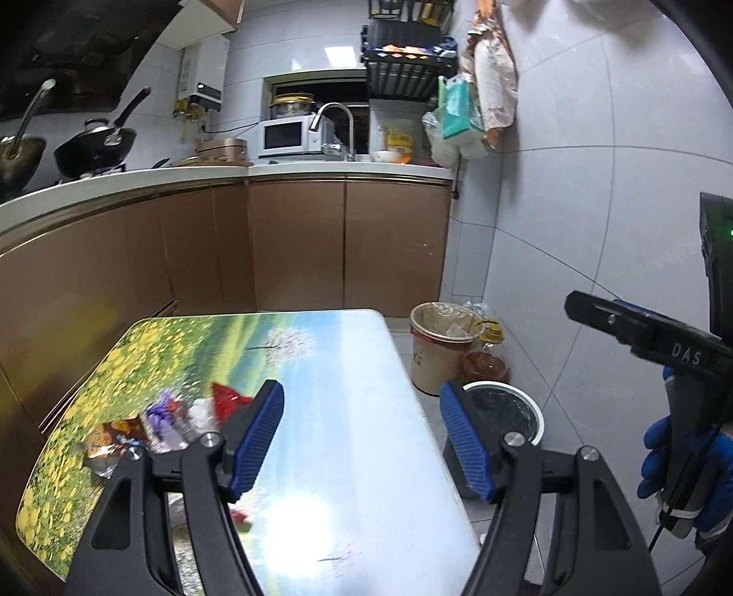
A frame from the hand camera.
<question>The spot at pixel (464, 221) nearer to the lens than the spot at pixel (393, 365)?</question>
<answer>no</answer>
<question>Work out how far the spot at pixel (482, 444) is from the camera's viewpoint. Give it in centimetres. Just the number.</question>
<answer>7.3</answer>
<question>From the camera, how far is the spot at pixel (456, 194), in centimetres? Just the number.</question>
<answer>101.0</answer>
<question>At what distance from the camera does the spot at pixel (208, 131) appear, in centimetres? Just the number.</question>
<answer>139.4</answer>
